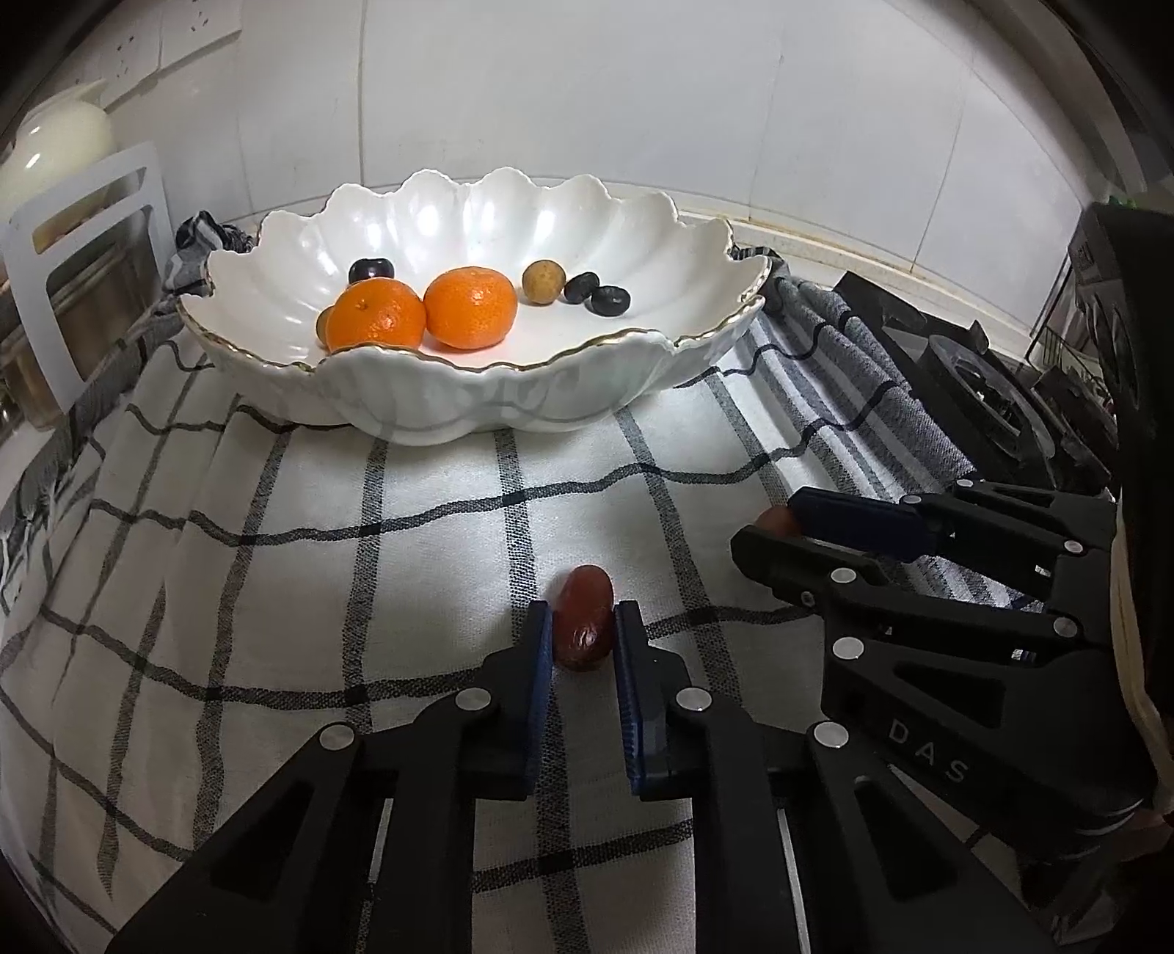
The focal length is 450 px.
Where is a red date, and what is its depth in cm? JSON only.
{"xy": [585, 616], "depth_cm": 12.0}
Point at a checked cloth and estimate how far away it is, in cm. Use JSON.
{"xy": [294, 588], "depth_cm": 12.5}
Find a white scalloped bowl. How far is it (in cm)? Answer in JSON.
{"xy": [660, 352], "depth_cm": 12.0}
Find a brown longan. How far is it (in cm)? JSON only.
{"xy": [543, 282], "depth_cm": 22.7}
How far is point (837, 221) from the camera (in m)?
0.345
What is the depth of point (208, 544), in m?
0.127
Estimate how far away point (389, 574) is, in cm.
13.5
